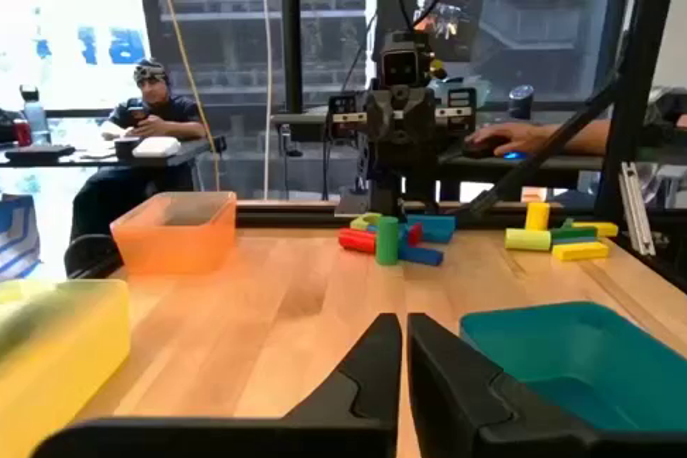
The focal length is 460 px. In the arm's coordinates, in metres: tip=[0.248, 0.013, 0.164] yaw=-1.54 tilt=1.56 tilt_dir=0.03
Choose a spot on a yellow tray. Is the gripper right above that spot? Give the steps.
Yellow tray: pixel (9, 345)
Going straight down, the gripper lands: below the picture
Offset right in the picture: about -0.325 m
Offset up in the picture: about 0.262 m
Picture right, in the arm's axes = (cos(yaw), sin(yaw)) = (cos(-1.54), sin(-1.54)) = (0.031, -1.000)
Picture up, in the arm's axes = (-sin(yaw), cos(yaw)) = (1.000, 0.031)
Move = offset right * picture right + offset up * picture up = -0.325 * (0.031, -1.000) + 0.262 * (1.000, 0.031) = (0.252, 0.333) m
New position = tip + move = (0.248, 0.013) + (0.252, 0.333) = (0.500, 0.346) m
Distance to move = sqrt(0.252^2 + 0.333^2) = 0.418 m
Lined up (within 0.02 m)? 0.418 >= 0.02, so no
